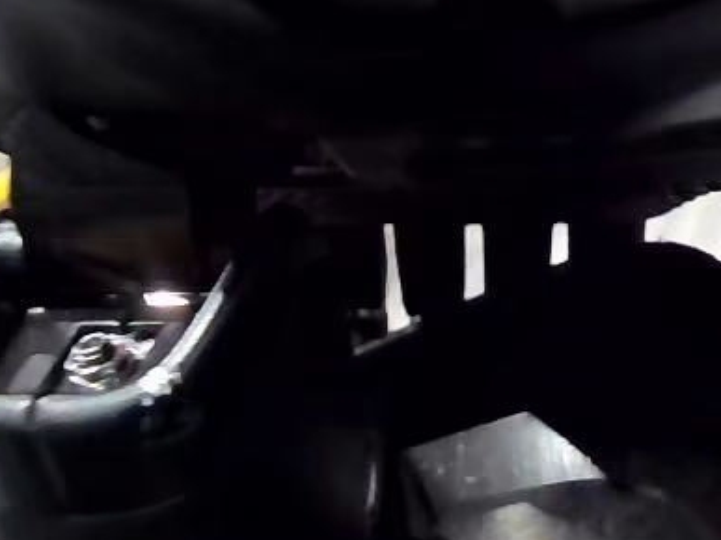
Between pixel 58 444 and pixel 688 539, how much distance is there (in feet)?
0.27

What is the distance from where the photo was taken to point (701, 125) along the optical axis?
60 mm

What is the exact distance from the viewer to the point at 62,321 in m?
0.07

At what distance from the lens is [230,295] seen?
2.46 inches

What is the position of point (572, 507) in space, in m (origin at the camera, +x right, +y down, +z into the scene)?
(0.032, 0.036, 0.080)

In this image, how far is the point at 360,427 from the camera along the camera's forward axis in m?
0.07

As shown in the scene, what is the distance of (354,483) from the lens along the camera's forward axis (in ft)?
0.23

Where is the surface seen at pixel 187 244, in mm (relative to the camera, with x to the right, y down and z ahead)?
(-19, -3, 66)

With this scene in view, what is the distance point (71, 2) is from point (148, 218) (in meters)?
0.02

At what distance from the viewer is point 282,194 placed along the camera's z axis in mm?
68

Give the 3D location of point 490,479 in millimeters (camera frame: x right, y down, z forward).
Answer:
(20, 32, 82)

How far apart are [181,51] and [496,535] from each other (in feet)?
0.24

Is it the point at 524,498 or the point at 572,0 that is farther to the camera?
the point at 524,498

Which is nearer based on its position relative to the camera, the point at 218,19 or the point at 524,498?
the point at 218,19

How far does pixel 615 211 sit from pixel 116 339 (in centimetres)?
6.3

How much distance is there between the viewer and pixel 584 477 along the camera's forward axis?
0.265ft

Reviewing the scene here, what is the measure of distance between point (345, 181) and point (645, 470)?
0.202 feet

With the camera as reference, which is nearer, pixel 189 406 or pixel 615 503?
pixel 189 406

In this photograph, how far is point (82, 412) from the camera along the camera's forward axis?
0.06 metres

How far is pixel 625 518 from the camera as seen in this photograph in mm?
78
